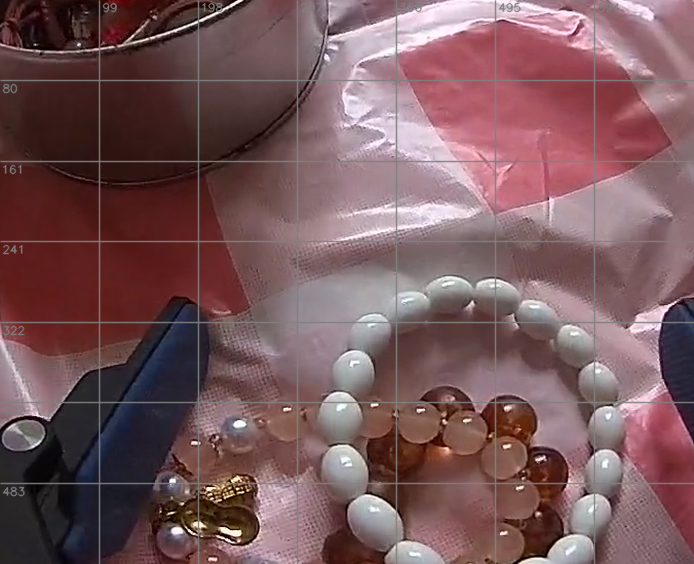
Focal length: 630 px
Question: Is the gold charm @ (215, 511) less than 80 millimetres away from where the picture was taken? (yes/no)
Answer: No.

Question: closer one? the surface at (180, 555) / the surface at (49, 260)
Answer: surface at (180, 555)

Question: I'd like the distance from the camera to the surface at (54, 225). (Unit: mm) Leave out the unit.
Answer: 131

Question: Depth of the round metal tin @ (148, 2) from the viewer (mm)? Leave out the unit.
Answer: 114

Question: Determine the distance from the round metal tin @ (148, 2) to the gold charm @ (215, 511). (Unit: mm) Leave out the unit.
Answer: 97

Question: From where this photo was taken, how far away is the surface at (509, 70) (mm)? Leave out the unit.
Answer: 154

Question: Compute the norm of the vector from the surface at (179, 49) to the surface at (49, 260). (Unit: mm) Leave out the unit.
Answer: 55

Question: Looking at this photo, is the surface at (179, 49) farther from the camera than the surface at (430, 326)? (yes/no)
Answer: No.

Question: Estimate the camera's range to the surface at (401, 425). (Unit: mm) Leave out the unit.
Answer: 113

